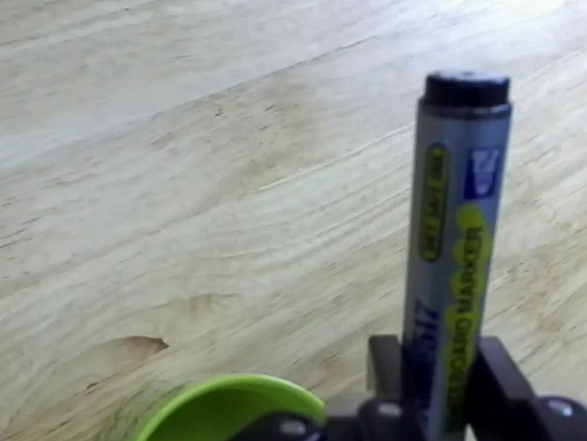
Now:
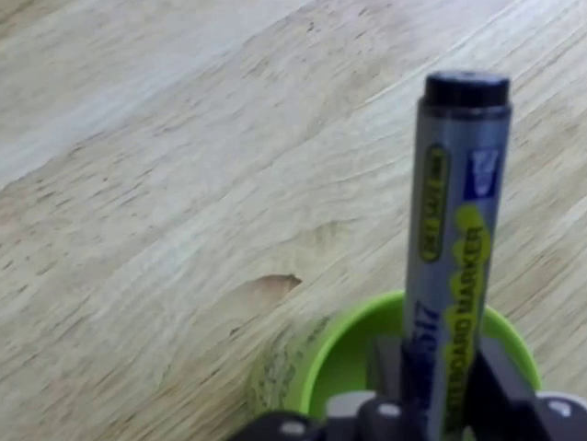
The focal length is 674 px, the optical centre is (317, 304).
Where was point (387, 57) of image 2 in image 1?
[286, 152]
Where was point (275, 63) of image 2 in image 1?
[178, 139]
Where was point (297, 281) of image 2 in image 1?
[164, 345]
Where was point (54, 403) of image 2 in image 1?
out of view
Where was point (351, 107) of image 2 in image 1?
[244, 191]
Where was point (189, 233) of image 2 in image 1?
[65, 284]
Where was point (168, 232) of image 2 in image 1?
[43, 280]
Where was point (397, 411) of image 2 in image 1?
on the gripper
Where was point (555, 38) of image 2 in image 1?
hidden
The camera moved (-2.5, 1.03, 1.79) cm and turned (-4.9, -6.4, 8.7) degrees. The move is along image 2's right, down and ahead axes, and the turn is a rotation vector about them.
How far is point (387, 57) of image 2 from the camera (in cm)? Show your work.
Same point in image 1: (286, 152)
Lens distortion: small
With the camera's turn undone = (286, 152) rotated by (4.9, 6.4, -8.7) degrees = (334, 91)
Disparity in x = 334 − 387 = -53 px
Pixels from centre = 334 − 317 = 17 px
Depth = (focal length × move right − pixels from centre × move ahead) / disparity = (674 × (-2.5) − 17 × 1.79) / (-53) = (-1685 − 30.43) / (-53) = -1715.43 / (-53) = 32.4 cm
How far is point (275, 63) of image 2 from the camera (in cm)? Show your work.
Same point in image 1: (178, 139)
Lens distortion: small
With the camera's turn undone = (178, 139) rotated by (4.9, 6.4, -8.7) degrees = (225, 98)
Disparity in x = 225 − 275 = -50 px
Pixels from centre = 225 − 317 = -92 px
Depth = (focal length × move right − pixels from centre × move ahead) / disparity = (674 × (-2.5) − (-92) × 1.79) / (-50) = (-1685 − (-164.68)) / (-50) = -1520.32 / (-50) = 30.4 cm
